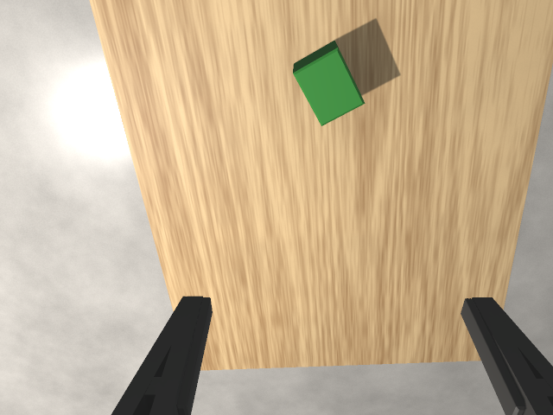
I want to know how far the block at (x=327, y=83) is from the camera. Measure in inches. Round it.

approx. 10 inches

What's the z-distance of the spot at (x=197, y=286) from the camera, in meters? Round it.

approx. 0.39 meters

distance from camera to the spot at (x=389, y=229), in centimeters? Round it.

approx. 35 centimeters

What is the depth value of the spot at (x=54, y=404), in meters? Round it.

approx. 0.48 meters

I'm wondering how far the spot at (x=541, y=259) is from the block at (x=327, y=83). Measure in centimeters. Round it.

approx. 24 centimeters

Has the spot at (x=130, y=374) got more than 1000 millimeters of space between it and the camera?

no

